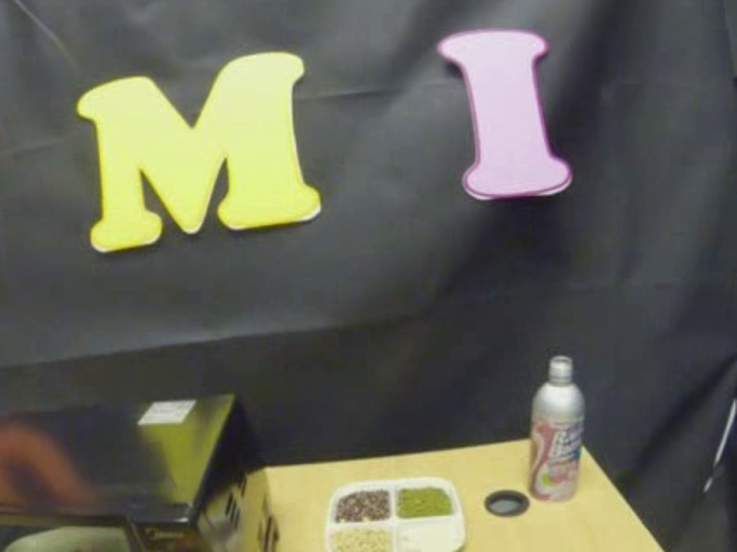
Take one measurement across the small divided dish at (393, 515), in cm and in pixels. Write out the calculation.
Real size ≈ 15.8 cm
Edges: (326, 529), (464, 529)
Size in pixels = 464 − 326 = 138 px
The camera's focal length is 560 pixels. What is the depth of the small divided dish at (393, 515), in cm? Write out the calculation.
Depth = focal length × real size / size in pixels = 560 × 15.8 / 138 = 64.1 cm
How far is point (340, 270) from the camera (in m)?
0.77
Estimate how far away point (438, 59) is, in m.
0.68
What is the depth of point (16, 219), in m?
0.69
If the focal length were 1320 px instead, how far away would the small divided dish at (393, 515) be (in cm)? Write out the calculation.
Depth = focal length × real size / size in pixels = 1320 × 15.8 / 138 = 151.1 cm
